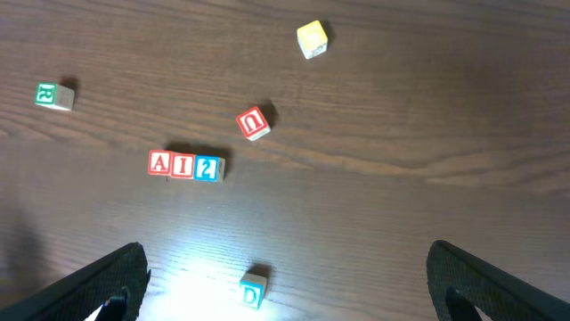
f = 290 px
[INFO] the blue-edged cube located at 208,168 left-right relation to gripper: left
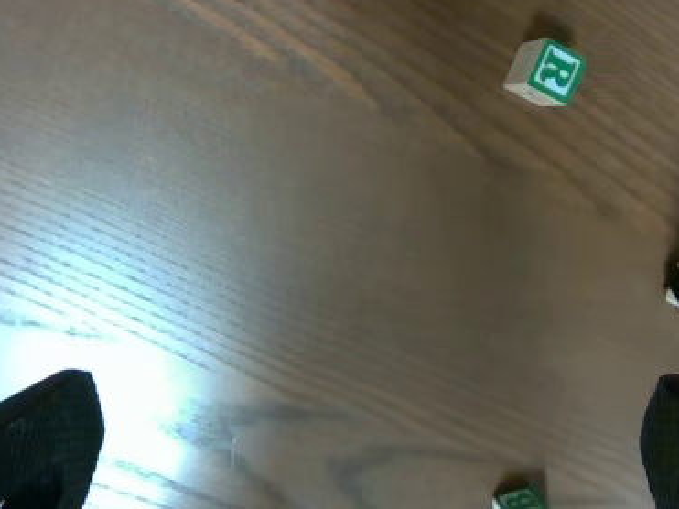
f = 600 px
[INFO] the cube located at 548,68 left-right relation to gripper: right
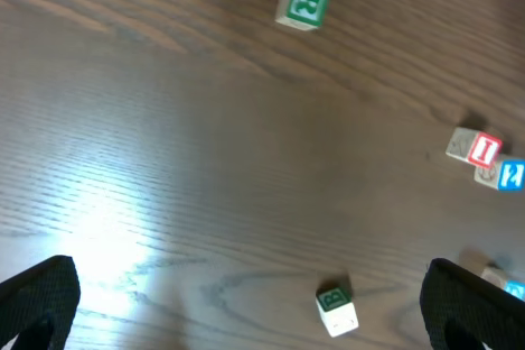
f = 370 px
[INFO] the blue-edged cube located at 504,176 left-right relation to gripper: right
